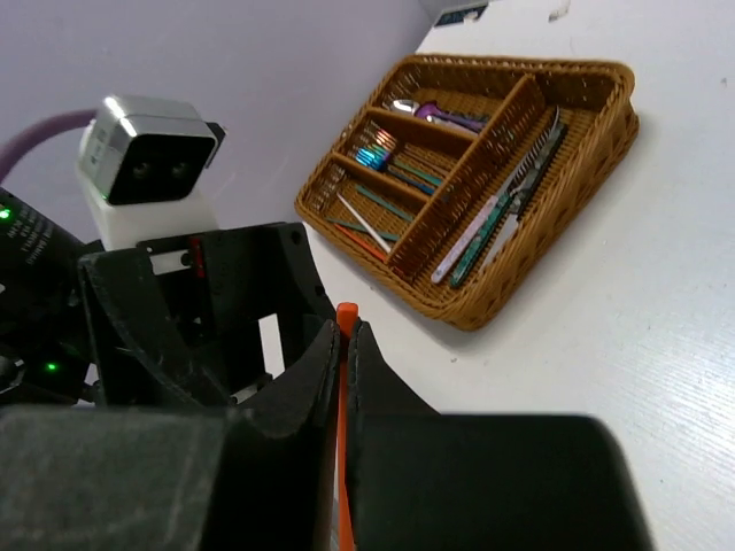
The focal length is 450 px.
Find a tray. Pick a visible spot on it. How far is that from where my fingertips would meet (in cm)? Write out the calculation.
Where the fingertips would meet: pixel (348, 332), depth ≈ 14.9 cm
Tray: pixel (513, 92), depth ≈ 47.7 cm
Forward = object depth - fingertip depth = 47.7 - 14.9 = 32.8 cm
Right of the fingertips ≈ 16.2 cm
Down from the fingertips ≈ -21.9 cm
Total distance = √(forward² + right² + down²) = √(32.8² + 16.2² + (-21.9)²) = 42.6 cm
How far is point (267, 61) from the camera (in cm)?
70.7
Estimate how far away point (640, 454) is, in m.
0.313
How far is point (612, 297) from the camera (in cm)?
37.5
